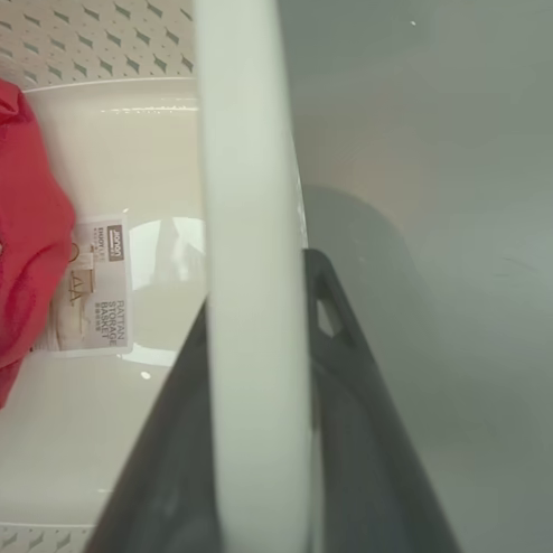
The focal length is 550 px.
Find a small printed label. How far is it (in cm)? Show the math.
Position in the image: (88, 322)
Opposite edges: (82, 221), (82, 354)
Size in the image = 354 - 221 = 133 px
Physical size ≈ 5.6 cm
Distance = focal length × physical size / size in the image = 550 × 5.6 / 133 = 23.2 cm
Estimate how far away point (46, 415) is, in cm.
23.4
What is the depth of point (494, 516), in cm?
19.7
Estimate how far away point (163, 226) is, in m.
0.235
